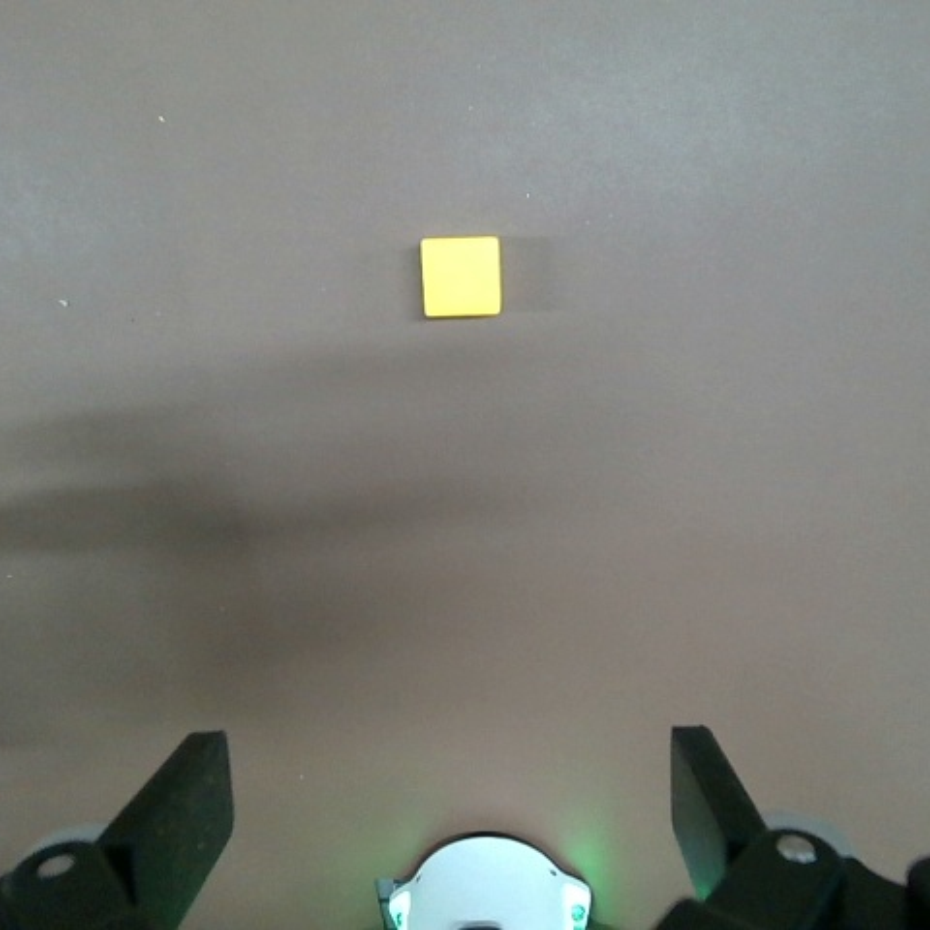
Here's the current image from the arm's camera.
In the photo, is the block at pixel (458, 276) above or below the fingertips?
above
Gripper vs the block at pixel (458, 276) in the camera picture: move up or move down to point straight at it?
up
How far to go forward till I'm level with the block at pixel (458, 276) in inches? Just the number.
14
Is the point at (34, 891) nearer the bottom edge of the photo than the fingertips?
yes
